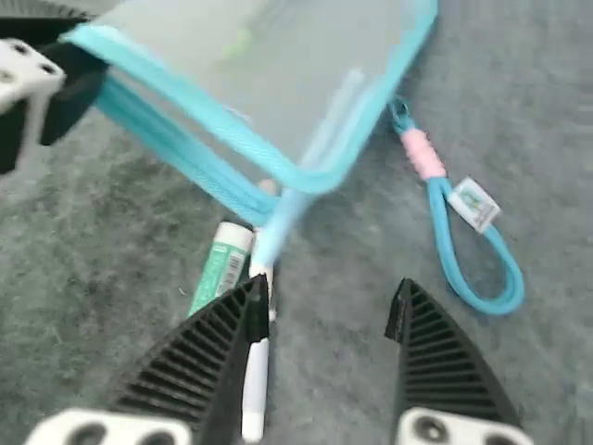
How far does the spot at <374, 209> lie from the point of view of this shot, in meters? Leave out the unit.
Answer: 0.253
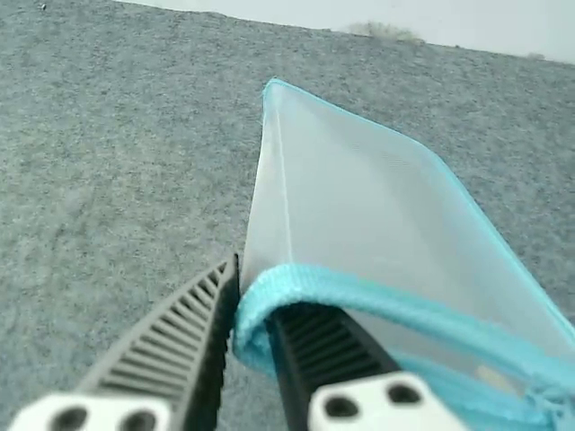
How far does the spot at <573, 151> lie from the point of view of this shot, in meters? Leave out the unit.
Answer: 0.286
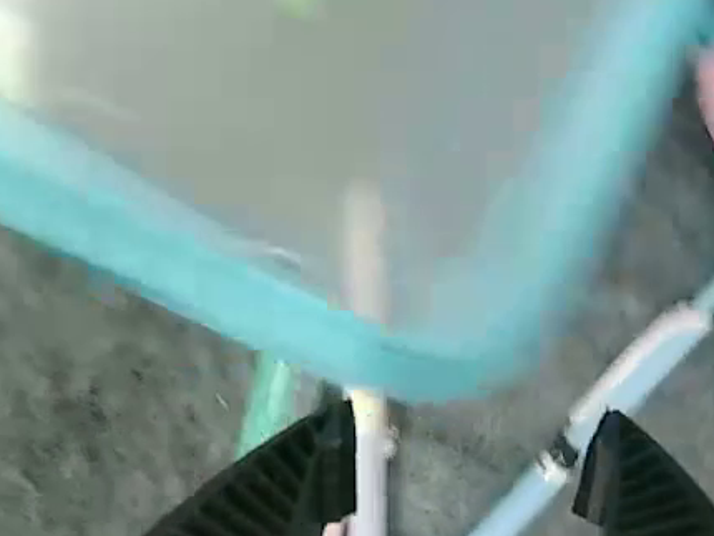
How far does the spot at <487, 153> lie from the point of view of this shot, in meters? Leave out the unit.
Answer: 0.210
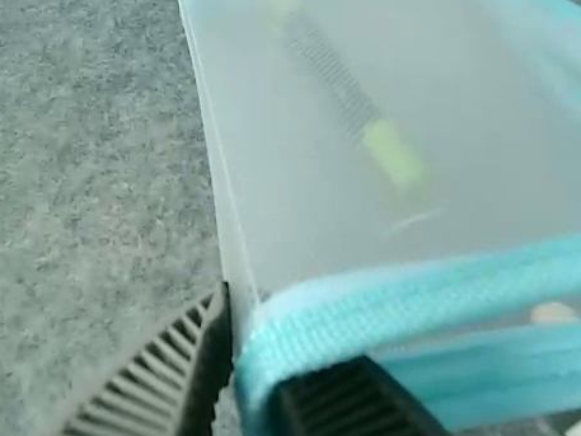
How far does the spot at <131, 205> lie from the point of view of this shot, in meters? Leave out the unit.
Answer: 0.208
